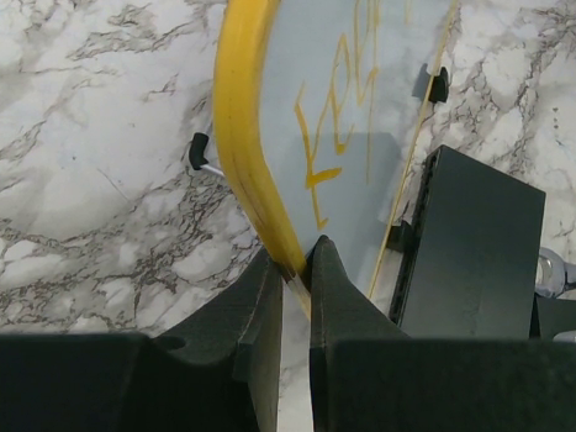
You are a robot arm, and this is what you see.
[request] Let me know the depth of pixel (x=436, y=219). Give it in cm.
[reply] The depth is 34.7 centimetres.
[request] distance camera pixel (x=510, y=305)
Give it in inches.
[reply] It's 13.4 inches away.
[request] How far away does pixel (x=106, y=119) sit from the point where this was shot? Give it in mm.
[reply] It's 334 millimetres away.
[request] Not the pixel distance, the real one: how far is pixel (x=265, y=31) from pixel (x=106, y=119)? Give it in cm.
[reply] About 28.8 centimetres.
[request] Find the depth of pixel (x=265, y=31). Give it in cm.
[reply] I'd estimate 7.4 centimetres.
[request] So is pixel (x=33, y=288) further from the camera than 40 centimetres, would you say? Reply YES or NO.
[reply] NO
